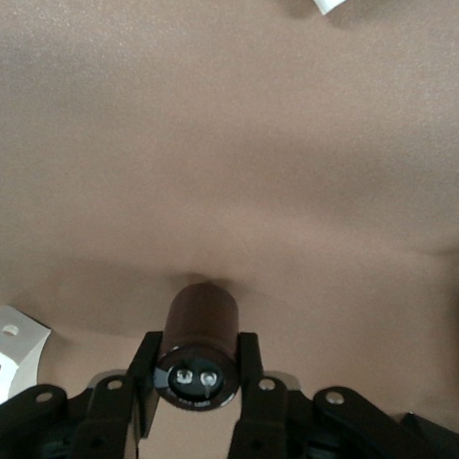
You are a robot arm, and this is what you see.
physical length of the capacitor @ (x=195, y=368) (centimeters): 5
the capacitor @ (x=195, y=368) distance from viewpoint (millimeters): 129
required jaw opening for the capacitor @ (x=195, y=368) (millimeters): 26
